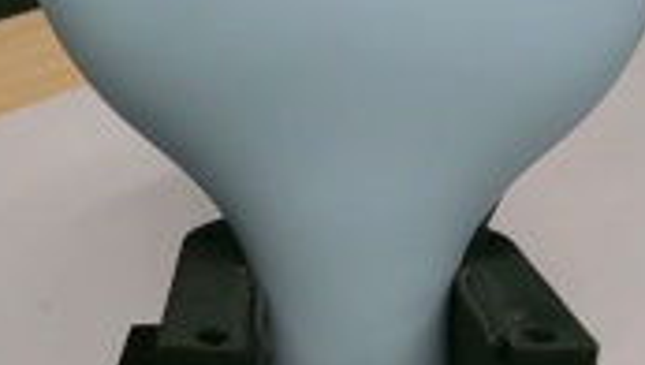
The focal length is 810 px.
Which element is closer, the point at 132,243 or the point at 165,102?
the point at 165,102

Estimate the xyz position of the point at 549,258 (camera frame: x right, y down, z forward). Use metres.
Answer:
(0.097, 0.033, 0.350)

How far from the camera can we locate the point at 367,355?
0.092 m

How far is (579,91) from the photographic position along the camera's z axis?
0.306ft

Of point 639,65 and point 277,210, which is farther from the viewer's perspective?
point 639,65

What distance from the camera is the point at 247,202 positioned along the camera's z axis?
0.305 feet

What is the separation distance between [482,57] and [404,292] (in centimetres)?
2.7

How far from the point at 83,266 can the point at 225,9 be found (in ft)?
0.824

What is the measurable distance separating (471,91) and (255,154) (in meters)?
0.024

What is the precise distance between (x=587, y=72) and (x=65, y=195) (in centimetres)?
28.6

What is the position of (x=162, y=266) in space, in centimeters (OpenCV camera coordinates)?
(-6.4, 3.4, 31.9)

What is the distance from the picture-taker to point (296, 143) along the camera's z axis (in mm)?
89

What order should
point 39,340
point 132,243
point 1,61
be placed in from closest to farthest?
point 39,340 → point 132,243 → point 1,61

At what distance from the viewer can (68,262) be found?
0.315 meters

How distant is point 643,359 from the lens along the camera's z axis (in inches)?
12.46

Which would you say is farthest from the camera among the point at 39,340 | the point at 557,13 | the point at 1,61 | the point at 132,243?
the point at 1,61

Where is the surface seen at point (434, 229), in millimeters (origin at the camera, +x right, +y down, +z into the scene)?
(13, 6, 93)

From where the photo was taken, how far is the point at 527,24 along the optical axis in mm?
86

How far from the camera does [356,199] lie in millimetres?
90

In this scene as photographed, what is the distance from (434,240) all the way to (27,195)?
281 mm

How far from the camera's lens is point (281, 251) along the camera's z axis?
0.093m

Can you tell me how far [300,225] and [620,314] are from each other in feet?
0.903

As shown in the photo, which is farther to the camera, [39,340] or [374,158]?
[39,340]
